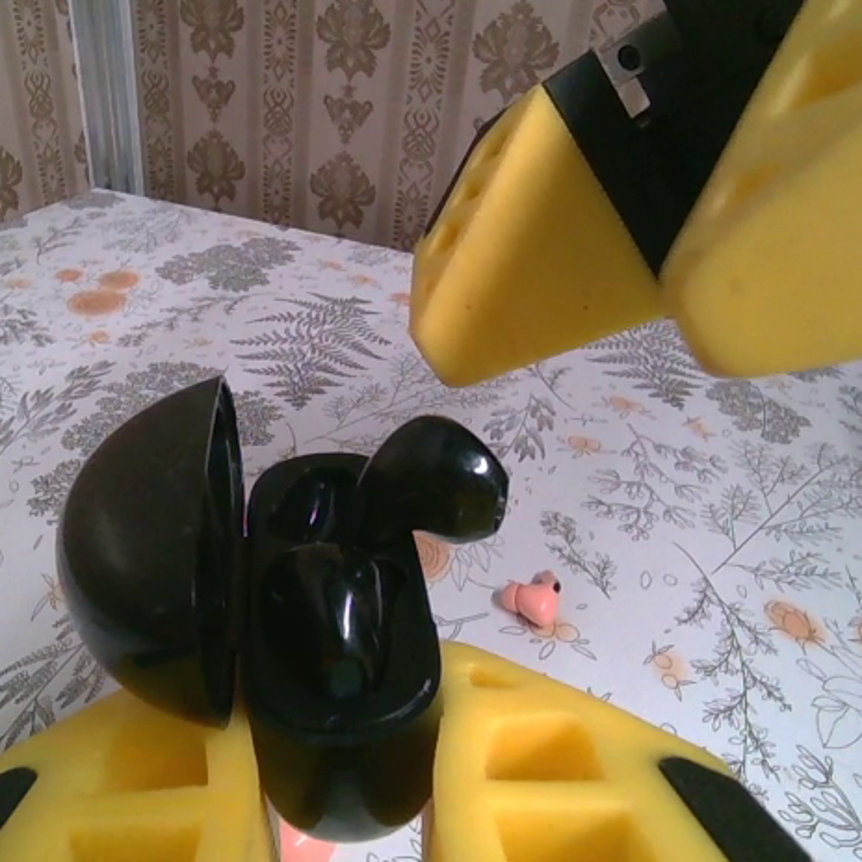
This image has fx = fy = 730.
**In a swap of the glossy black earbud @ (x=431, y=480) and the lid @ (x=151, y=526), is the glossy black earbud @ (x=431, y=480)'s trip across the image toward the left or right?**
Left

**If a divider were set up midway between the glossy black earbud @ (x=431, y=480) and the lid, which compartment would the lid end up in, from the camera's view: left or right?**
Left

